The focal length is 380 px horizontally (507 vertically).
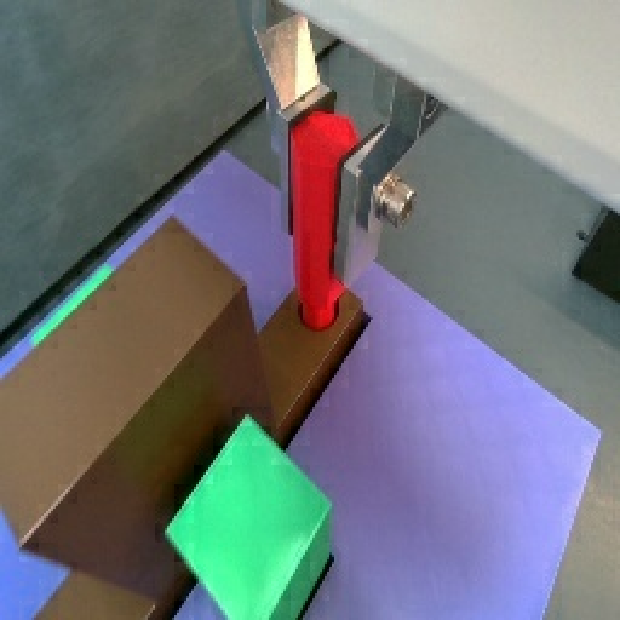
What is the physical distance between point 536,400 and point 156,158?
11.30 inches

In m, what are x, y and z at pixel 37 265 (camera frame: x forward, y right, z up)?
(0.263, -0.186, 0.025)

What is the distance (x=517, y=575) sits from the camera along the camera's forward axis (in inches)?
5.20

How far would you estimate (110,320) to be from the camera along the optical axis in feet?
0.294

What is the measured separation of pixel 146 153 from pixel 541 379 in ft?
0.992

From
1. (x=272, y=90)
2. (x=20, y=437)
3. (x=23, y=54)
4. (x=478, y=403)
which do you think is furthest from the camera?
(x=23, y=54)

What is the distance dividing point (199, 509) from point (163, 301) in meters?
0.040

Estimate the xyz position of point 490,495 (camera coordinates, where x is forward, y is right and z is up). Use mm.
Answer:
(144, 72, -53)

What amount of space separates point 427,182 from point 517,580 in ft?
0.744

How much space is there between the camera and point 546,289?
0.822ft

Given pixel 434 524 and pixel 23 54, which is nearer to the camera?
pixel 434 524

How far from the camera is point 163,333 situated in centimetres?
8.8

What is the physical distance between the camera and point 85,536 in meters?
0.080

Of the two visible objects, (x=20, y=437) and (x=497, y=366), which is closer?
(x=20, y=437)

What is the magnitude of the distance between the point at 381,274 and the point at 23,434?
0.156 m

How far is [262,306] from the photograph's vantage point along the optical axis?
19.0cm

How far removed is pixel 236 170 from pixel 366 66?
0.710ft

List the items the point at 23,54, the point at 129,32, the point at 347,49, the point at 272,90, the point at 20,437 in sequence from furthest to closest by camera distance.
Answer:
1. the point at 347,49
2. the point at 129,32
3. the point at 23,54
4. the point at 272,90
5. the point at 20,437

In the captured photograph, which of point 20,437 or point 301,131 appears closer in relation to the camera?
point 20,437

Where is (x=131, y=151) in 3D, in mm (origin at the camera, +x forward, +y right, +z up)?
(294, -133, 94)

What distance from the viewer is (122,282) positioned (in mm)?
95

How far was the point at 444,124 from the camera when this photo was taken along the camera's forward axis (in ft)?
1.093

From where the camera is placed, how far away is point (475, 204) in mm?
288
